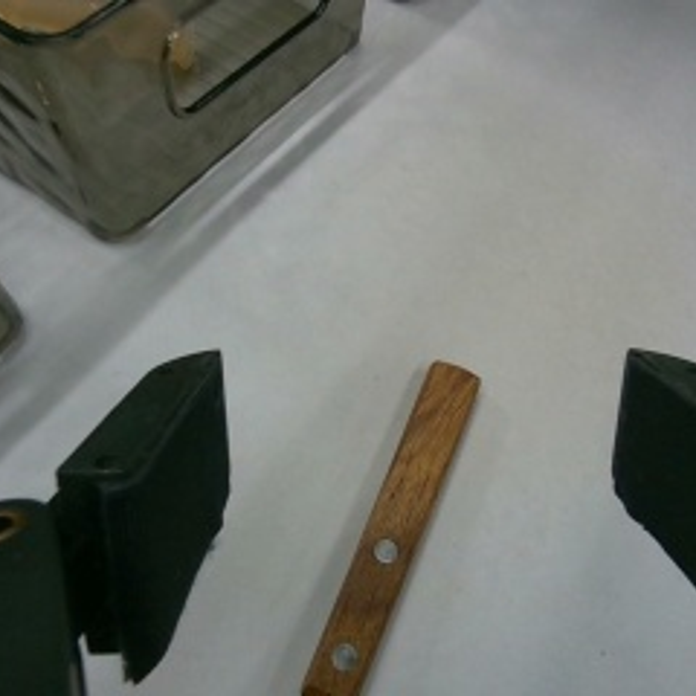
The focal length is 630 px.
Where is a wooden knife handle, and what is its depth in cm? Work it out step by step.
Location: (395, 529)
Endpoints: (368, 525), (419, 545)
Span in the image = sqrt((419 - 368)^2 + (545 - 525)^2) = 55 px
Actual span: about 1.4 cm
Distance = focal length * actual span / span in the image = 630 * 1.4 / 55 = 16.0 cm
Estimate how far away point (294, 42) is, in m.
0.23
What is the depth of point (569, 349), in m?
0.21
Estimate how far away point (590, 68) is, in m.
0.29
